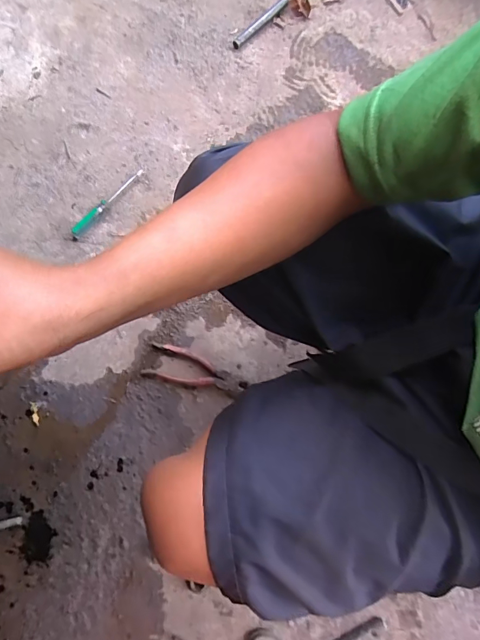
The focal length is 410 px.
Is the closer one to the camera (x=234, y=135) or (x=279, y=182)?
(x=279, y=182)

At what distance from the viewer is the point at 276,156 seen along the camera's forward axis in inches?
10.69

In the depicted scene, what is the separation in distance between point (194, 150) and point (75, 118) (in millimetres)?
266

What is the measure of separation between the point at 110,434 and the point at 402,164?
60.0cm

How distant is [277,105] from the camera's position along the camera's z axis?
805 mm

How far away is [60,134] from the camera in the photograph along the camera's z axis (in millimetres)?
753

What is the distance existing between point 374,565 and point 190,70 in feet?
2.865

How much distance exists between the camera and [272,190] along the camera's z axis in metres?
0.262

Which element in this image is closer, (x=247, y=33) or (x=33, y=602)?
(x=33, y=602)

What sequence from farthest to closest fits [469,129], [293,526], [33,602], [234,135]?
1. [234,135]
2. [33,602]
3. [293,526]
4. [469,129]

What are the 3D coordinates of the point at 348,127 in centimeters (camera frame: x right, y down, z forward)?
(7.2, -13.2, 26.9)

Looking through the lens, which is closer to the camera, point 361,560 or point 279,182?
point 279,182

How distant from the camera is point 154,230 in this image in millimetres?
241

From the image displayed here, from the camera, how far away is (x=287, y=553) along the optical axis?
373 mm

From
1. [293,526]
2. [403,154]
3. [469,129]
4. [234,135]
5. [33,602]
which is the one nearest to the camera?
[469,129]

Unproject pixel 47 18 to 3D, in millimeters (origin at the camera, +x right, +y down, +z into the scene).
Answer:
(-440, -694, 790)

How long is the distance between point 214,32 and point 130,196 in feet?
1.440

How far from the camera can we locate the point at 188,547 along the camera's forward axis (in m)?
0.387

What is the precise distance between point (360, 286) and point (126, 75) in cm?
71.6

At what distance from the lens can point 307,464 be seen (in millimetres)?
388

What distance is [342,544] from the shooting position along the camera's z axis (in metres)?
0.374

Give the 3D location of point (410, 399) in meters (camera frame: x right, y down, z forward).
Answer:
(0.145, 0.063, 0.396)

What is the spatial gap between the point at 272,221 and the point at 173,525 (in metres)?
0.285
